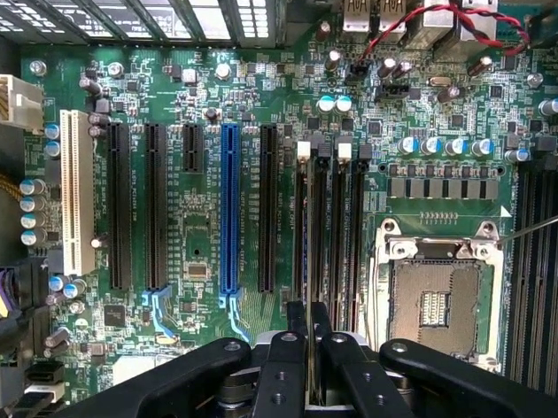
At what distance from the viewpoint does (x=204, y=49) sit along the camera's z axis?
0.620ft

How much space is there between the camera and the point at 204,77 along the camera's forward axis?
0.624ft

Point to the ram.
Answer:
[309, 264]

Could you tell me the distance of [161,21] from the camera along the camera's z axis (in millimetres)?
168

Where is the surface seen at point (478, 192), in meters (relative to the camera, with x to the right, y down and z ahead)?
(0.108, -0.009, 0.187)

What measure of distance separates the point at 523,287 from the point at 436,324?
52 millimetres

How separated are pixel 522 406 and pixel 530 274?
0.153 m

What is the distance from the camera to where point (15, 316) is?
0.476ft

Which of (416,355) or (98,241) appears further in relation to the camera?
(98,241)

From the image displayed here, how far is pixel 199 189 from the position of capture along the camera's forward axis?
0.636ft

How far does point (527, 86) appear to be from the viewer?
0.627 feet

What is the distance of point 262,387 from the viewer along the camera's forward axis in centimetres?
7.9

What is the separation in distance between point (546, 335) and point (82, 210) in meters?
0.268

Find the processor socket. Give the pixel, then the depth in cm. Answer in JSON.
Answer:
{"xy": [435, 298], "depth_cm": 19.6}

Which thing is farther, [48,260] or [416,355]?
[48,260]

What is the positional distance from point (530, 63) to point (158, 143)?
20.7 cm

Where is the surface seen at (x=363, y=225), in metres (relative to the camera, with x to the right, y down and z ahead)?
(0.047, 0.009, 0.195)

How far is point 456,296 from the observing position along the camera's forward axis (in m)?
0.196
